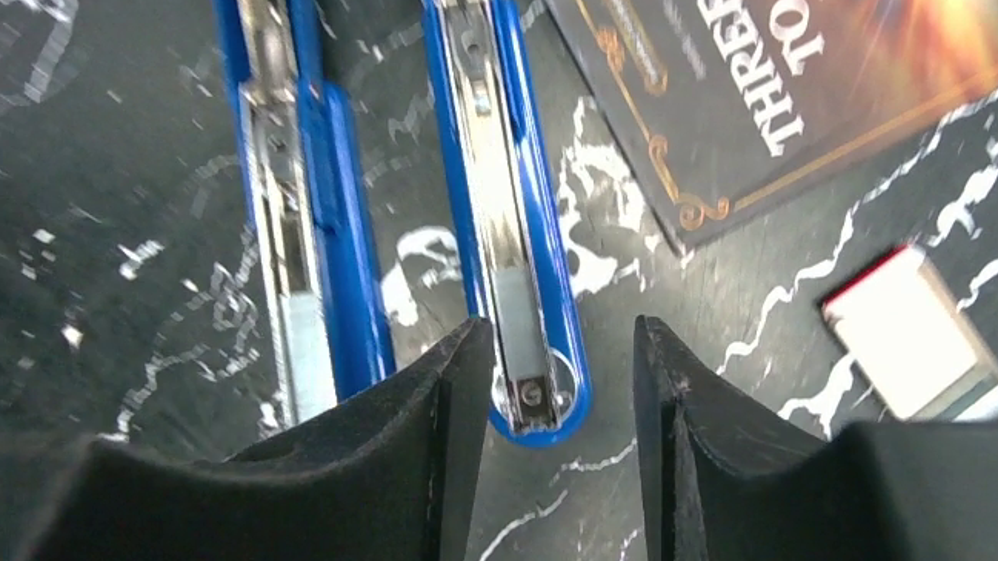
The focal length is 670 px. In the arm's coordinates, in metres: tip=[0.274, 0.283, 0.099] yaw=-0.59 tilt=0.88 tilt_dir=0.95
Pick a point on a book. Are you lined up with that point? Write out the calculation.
Book: pixel (795, 9)
Where the gripper would land if lowered vertically: (561, 307)
Offset right in the picture ≈ 0.079 m
Offset up in the picture ≈ 0.099 m
Picture right, in the arm's axes = (cos(yaw), sin(yaw)) = (cos(-0.59), sin(-0.59)) = (0.831, -0.556)
Picture up, in the arm's axes = (-sin(yaw), cos(yaw)) = (0.556, 0.831)
Move = offset right × picture right + offset up × picture up = 0.079 × (0.831, -0.556) + 0.099 × (0.556, 0.831) = (0.121, 0.038) m
Goal = tip + move = (0.274, 0.283) + (0.121, 0.038) = (0.395, 0.321) m
Distance to move = √(0.121² + 0.038²) = 0.127 m
Lined up (within 0.02 m)? 0.127 ≥ 0.02, so no
